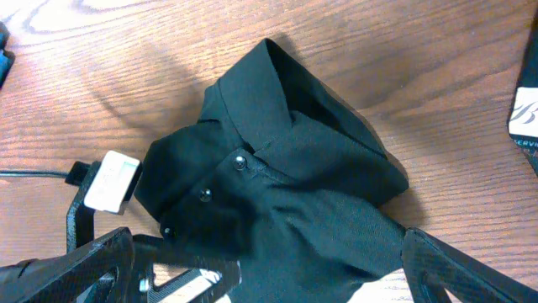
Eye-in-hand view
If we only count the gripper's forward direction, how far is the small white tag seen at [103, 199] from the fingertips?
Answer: roughly 0.088m
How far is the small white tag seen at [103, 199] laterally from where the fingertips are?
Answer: 0.116m to the left
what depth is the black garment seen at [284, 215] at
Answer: roughly 0.240m
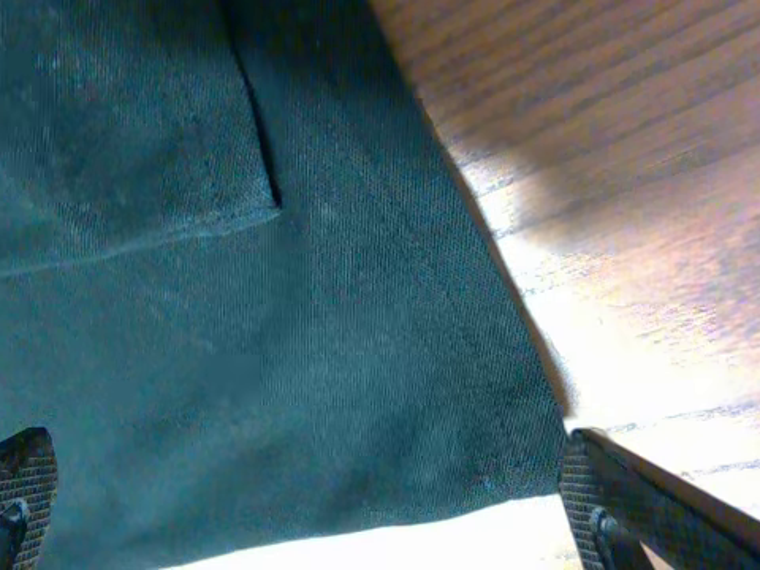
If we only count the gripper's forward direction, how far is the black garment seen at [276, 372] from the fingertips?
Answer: roughly 0.060m
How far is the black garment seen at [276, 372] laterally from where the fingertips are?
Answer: 0.009m to the left
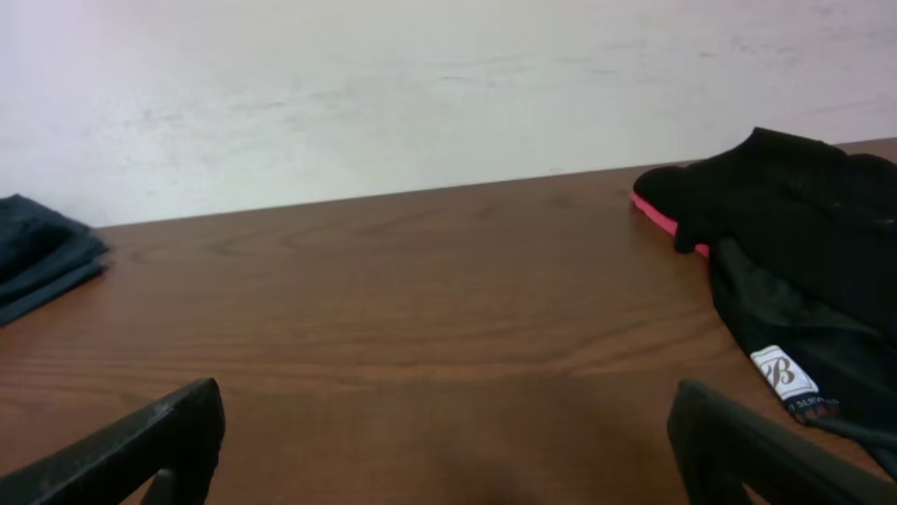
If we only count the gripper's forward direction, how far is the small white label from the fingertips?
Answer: roughly 0.150m
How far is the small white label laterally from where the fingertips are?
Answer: 0.210m to the right
